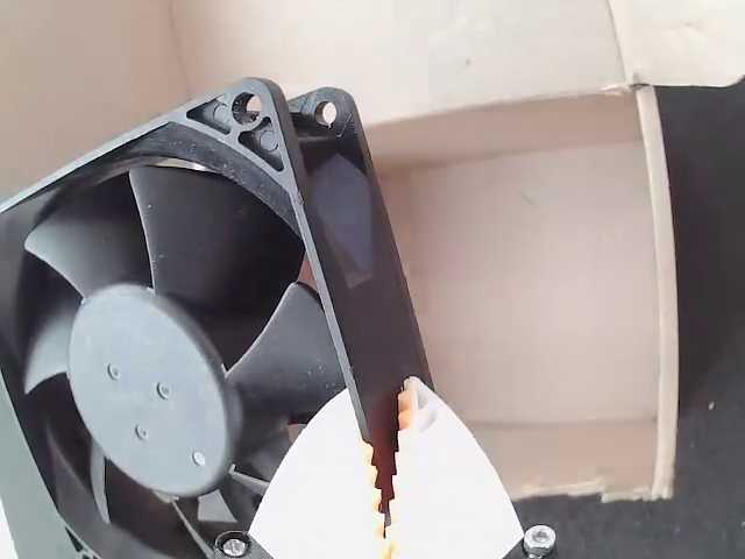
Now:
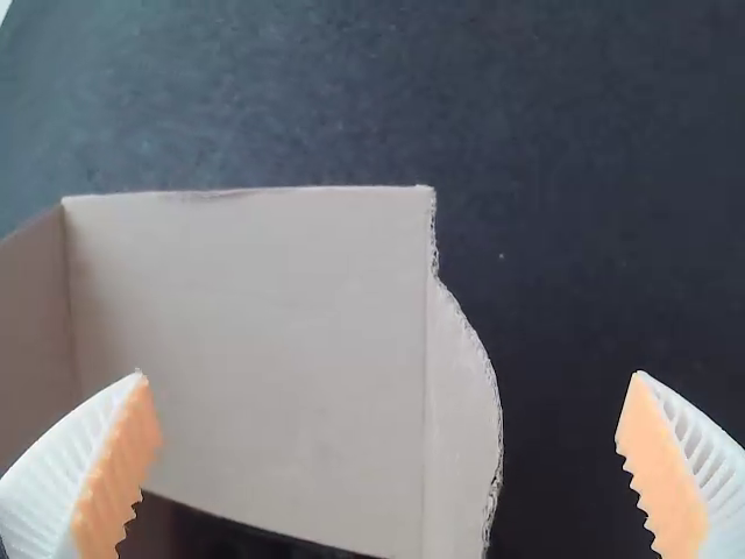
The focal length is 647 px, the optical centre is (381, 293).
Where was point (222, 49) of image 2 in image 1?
out of view
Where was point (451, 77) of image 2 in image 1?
out of view
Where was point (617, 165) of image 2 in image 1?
out of view
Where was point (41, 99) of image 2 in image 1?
out of view
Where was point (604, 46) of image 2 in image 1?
out of view
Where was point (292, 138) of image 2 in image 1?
out of view
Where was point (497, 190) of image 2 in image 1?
out of view
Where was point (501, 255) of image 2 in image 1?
out of view
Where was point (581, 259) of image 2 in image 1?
out of view
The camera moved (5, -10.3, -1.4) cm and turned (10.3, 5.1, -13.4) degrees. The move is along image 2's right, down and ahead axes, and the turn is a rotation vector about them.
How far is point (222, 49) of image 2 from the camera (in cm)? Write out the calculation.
Same point in image 1: out of view, so can't triangulate
Estimated depth ~ 40.2 cm
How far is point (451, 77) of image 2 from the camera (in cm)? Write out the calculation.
Same point in image 1: out of view, so can't triangulate
Estimated depth ~ 33.8 cm
